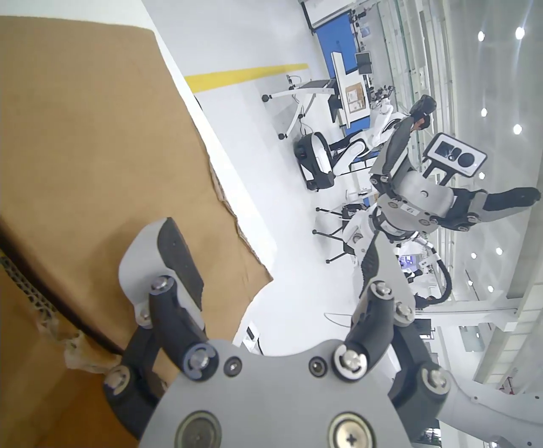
The point at x=232, y=153 and the point at x=345, y=9 differ in depth, and the closer of them is the point at x=232, y=153.
As far as I can tell, the point at x=469, y=107 is 5.5 meters from the camera.
Between the point at x=308, y=16 and the point at x=297, y=210, the object deeper in the scene is the point at x=308, y=16.
Between the point at x=331, y=274 and the point at x=451, y=74, the object deeper in the scene is the point at x=451, y=74.
The direct distance between the point at x=451, y=74 and the point at x=469, y=107 works out to 1.2 meters.
The distance of the point at x=232, y=153 from the point at x=331, y=274 is about 2.1 meters.
Measured point to point, the point at x=297, y=210 and the point at x=345, y=9 are 5.5 meters apart.
